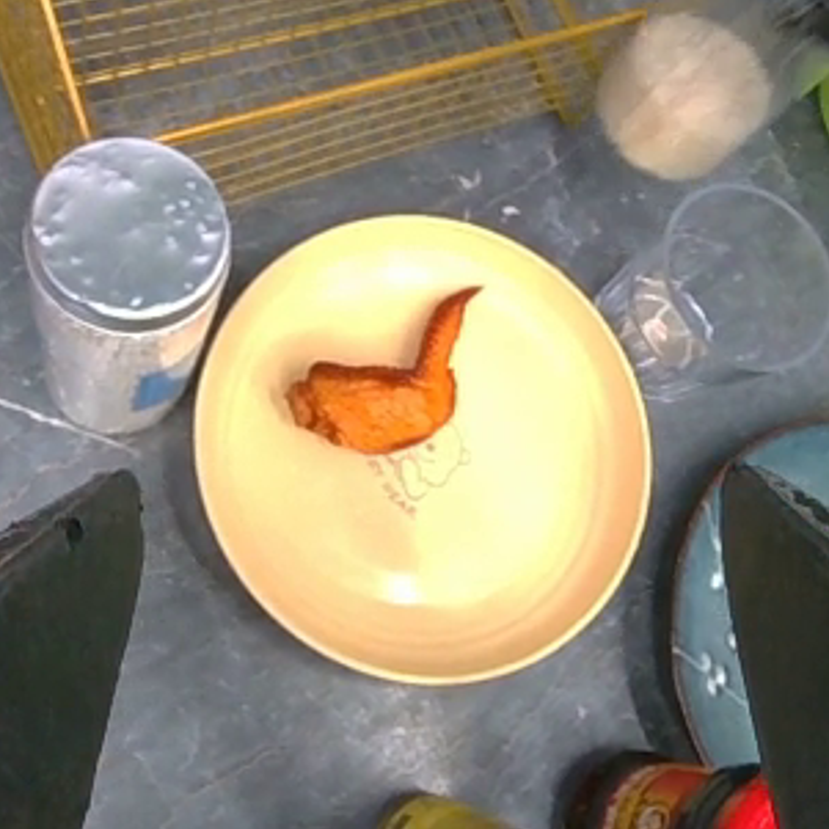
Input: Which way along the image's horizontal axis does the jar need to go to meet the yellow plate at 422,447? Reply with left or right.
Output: left
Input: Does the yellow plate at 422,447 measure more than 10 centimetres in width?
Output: yes
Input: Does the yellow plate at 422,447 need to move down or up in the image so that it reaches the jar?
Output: up
